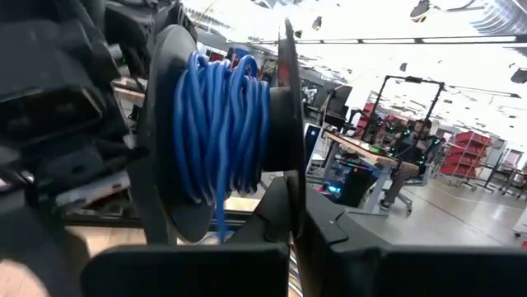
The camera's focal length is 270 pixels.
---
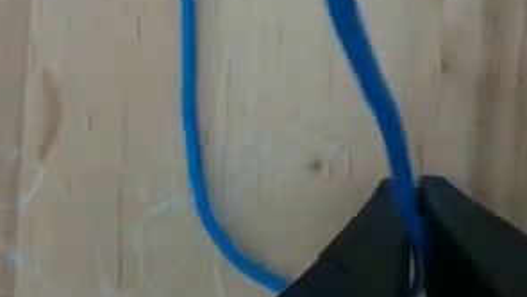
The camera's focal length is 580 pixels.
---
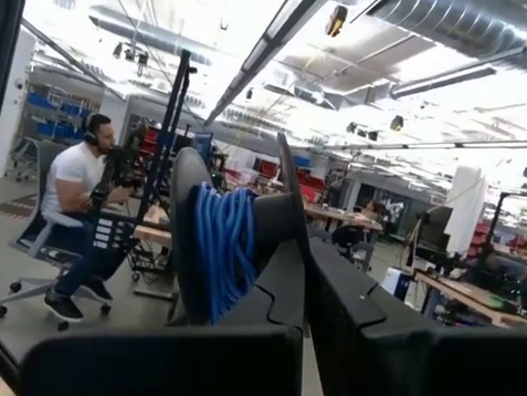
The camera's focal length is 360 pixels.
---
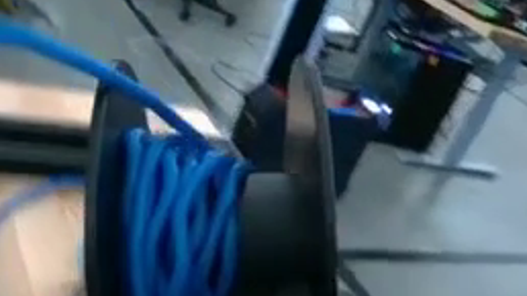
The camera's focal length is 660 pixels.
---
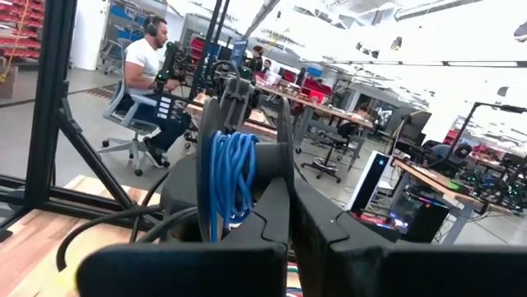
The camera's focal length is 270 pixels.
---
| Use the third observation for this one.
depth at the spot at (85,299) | 101.8 in |
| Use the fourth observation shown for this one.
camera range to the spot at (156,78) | 116.1 in |
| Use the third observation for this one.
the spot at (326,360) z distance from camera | 3.0 in |
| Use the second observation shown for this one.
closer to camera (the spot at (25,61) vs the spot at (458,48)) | the spot at (458,48) |
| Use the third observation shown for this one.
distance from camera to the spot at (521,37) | 99.1 in |
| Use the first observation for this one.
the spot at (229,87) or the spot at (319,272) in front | the spot at (319,272) |
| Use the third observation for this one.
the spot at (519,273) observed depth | 125.5 in |
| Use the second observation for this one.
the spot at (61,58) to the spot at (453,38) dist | 3.3 in |
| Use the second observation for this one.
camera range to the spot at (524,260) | 2.7 in |
